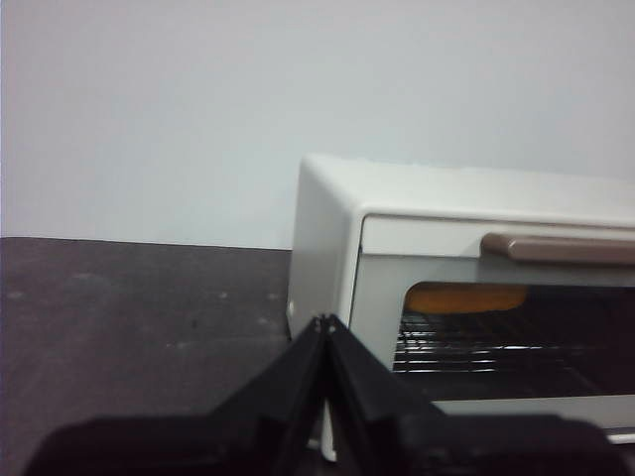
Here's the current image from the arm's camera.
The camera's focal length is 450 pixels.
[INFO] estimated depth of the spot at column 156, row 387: 15.4 inches.
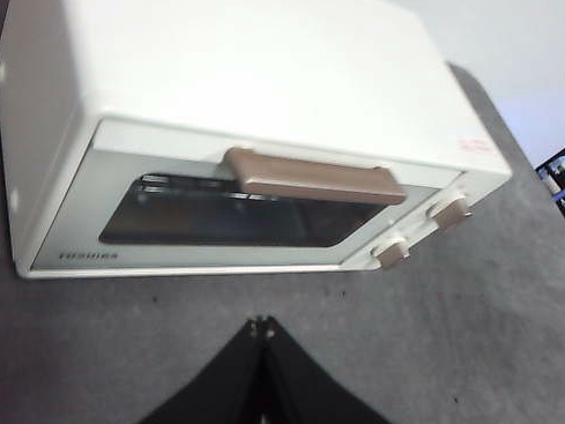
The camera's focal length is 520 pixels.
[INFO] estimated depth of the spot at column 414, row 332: 23.2 inches.
